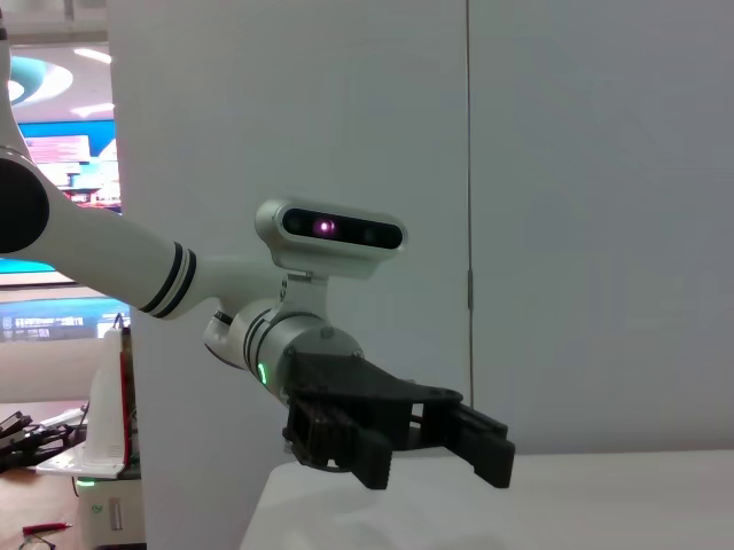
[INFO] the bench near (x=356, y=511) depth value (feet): 2
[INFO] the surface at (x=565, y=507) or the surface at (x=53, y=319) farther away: surface at (x=53, y=319)
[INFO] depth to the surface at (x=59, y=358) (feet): 14
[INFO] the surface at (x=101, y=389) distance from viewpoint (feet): 7
